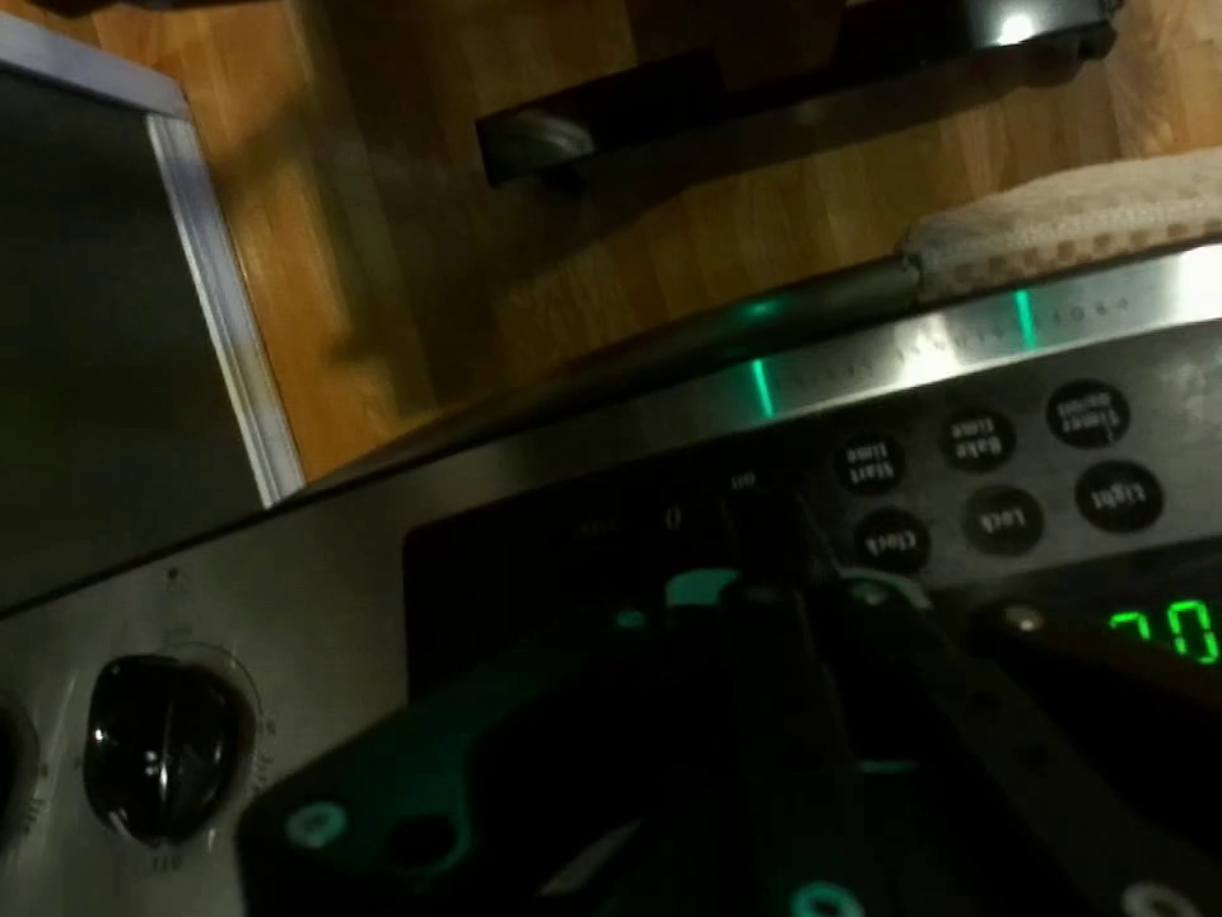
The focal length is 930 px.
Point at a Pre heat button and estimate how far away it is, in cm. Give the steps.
Location: (1085, 412)
Edge pixels: (1088, 380), (1088, 447)
Apparent size = 447 - 380 = 67 px
True size ~ 1.7 cm
Depth = focal length * true size / apparent size = 930 * 1.7 / 67 = 23.6 cm
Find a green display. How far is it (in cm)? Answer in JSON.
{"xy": [1186, 625], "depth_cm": 20.1}
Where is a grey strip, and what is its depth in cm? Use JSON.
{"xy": [214, 265], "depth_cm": 113.7}
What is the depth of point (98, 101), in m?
1.015
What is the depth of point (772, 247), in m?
1.056
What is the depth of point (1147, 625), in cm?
20.4
